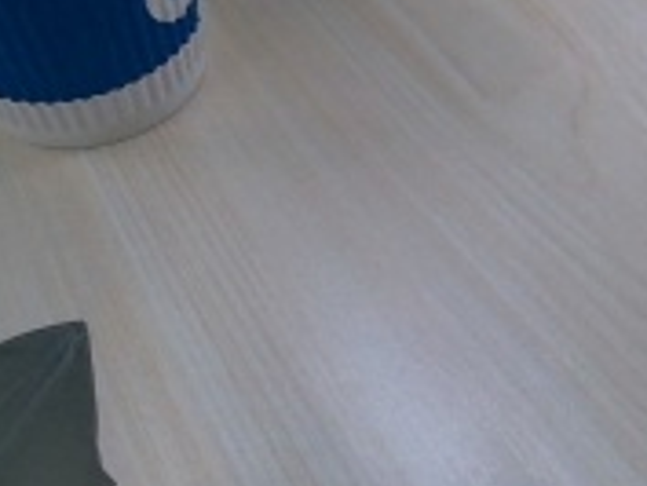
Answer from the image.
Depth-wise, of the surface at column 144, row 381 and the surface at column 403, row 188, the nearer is the surface at column 144, row 381.
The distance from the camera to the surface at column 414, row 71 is 19.5 centimetres.
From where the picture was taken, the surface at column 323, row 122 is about 18.6 centimetres away.
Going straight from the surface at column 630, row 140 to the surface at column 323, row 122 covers 6.9 centimetres.
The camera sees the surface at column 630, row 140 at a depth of 18.0 centimetres.
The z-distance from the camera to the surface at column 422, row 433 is 14.0 centimetres.
